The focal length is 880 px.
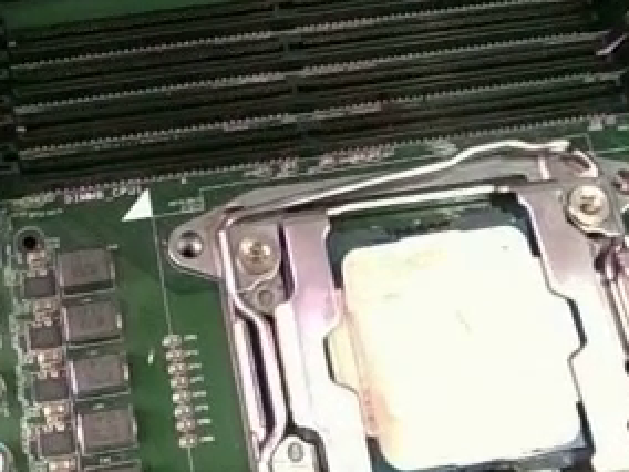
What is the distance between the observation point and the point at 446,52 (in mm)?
201

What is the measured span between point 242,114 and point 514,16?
0.066m

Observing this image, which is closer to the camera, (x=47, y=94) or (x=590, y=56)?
(x=47, y=94)

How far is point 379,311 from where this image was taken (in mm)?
175

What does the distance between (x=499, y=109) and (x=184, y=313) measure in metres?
0.081

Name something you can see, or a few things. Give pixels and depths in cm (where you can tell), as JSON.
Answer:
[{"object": "cpu cover", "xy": [291, 353], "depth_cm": 17.2}, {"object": "wire locking lever", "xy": [452, 165]}]

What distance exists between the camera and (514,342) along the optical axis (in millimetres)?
179

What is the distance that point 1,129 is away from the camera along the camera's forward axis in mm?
168

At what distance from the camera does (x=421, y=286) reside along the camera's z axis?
17.8 centimetres

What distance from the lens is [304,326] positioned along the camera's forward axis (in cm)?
17.3

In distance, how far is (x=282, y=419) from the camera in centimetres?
16.9

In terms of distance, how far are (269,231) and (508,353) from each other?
5.1cm

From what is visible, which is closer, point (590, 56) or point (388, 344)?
point (388, 344)

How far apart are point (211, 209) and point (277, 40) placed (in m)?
0.041

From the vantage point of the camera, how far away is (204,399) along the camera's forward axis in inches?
6.77

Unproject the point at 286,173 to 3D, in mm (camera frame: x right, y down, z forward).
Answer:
(-6, -13, 187)

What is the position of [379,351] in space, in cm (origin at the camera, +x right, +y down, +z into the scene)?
(1.2, 2.2, 17.3)
